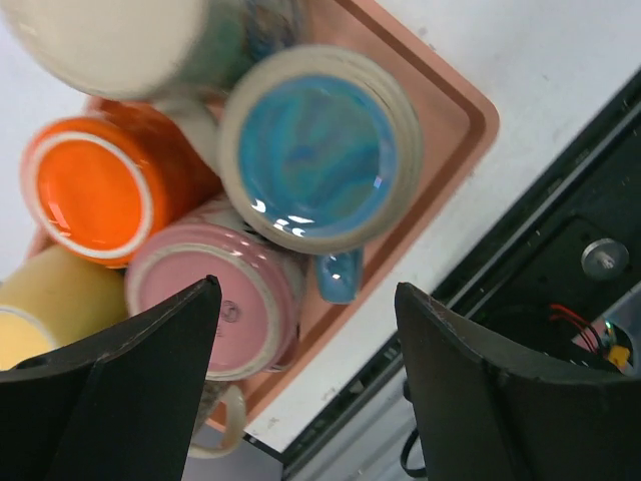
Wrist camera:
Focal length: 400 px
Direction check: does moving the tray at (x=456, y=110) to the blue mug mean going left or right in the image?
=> left
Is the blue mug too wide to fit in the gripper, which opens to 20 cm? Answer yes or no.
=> no
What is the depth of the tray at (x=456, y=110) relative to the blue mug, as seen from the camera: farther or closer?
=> farther
